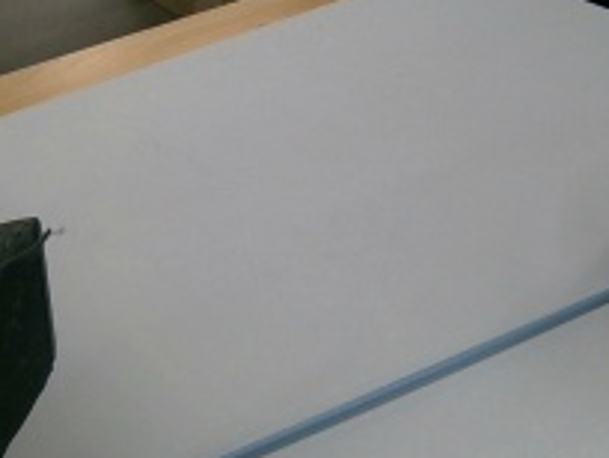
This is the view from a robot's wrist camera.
[request] How far does the camera sit from point (132, 22)?
[reply] 185.3 centimetres
[request] How much larger is the depth of point (248, 156) than that of point (167, 423)?
[reply] 14.1 centimetres
[request] depth from camera for point (66, 417)
[reply] 26.2 centimetres
[request] Distance of point (301, 450) from the lens?
[reply] 25.8 centimetres
[request] From where this photo was taken, how far away is point (423, 417)?
[reply] 27.3 centimetres
[request] how far between point (132, 22) and point (289, 426)
[reply] 180.2 centimetres
[request] point (289, 426) further than 20 centimetres from cam
(yes/no)
[reply] Yes
